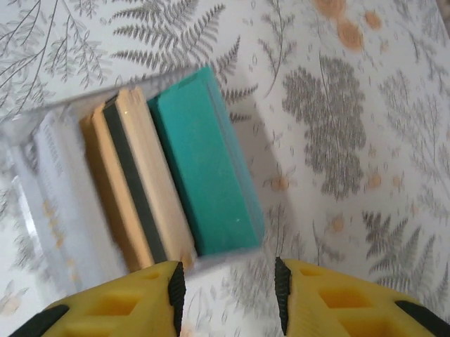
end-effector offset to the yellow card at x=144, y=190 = left: 41 millimeters / up: 5 millimeters / forward: 47 millimeters
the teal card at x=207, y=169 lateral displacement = left: 10 millimeters
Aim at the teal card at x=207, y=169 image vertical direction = up
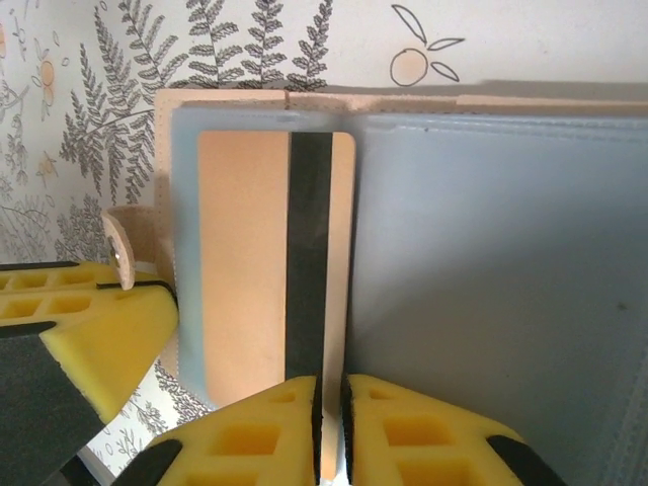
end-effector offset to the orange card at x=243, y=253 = left: 23 millimeters / up: 24 millimeters / forward: 26 millimeters
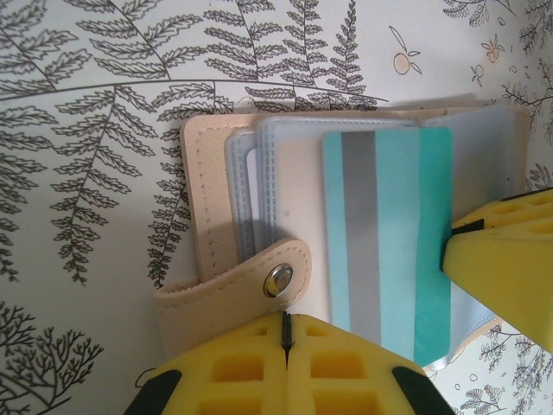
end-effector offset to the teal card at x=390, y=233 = right: 35 millimeters / up: 16 millimeters / forward: 27 millimeters
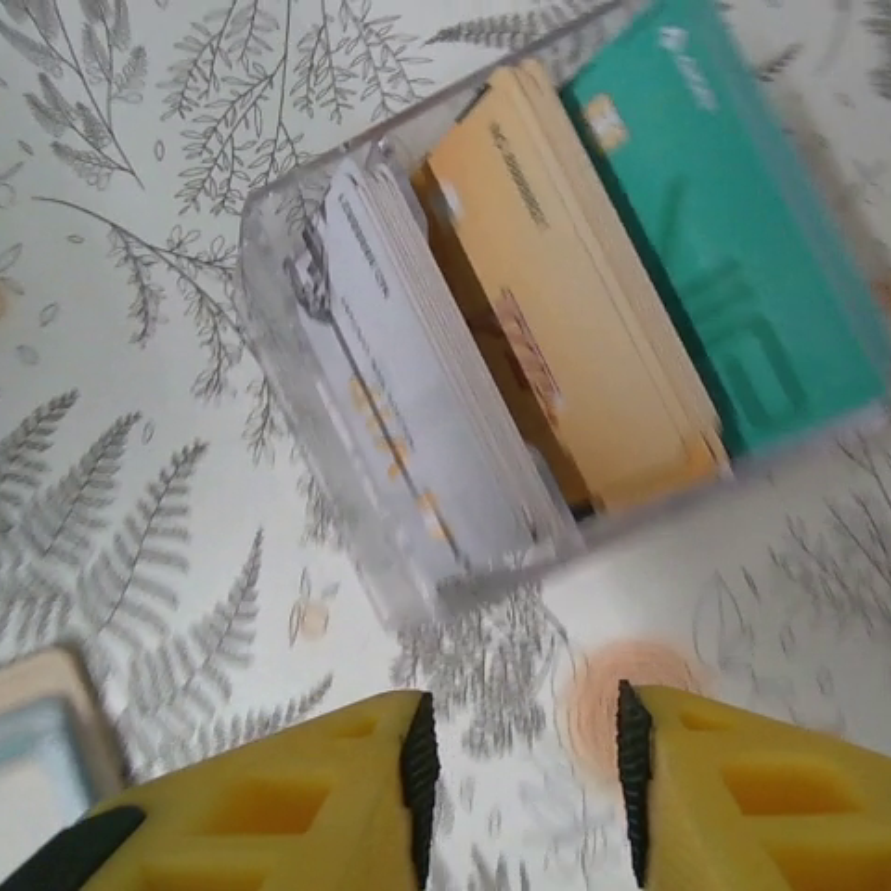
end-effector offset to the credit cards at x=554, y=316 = right: 7 millimeters / up: 31 millimeters / forward: 81 millimeters
